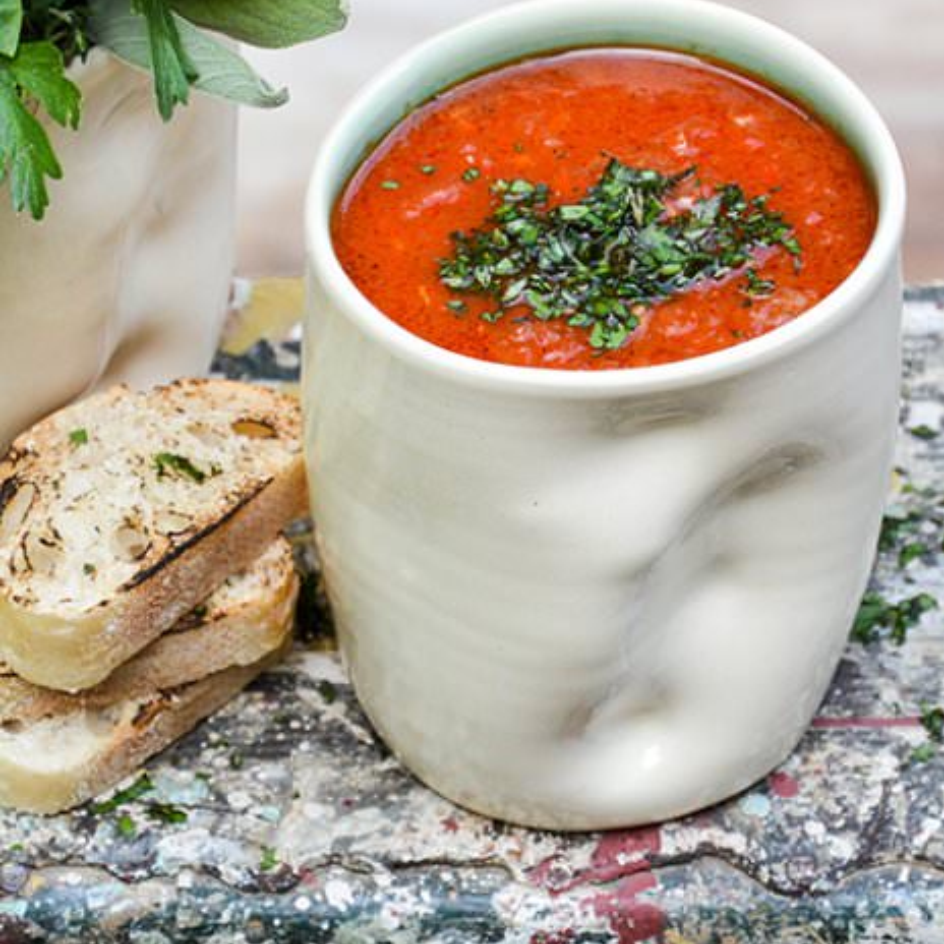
The red tomato soup is at a depth of 0.53 m.
Relative to the camera, the mug rim sits at a depth of 0.56 m.
Physically, the red tomato soup is about 0.08 m in length.
The parsley leaf seen at (890,617) has a depth from the camera of 0.58 m.
